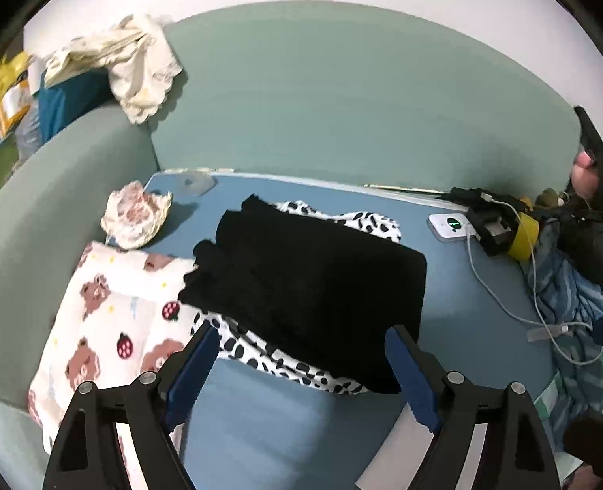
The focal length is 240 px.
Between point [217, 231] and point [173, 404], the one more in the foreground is point [173, 404].
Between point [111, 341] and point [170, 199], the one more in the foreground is point [111, 341].
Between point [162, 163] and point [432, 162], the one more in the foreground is point [432, 162].
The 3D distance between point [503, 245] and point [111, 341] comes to 73.3 cm.
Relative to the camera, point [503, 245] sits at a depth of 38.4 cm.
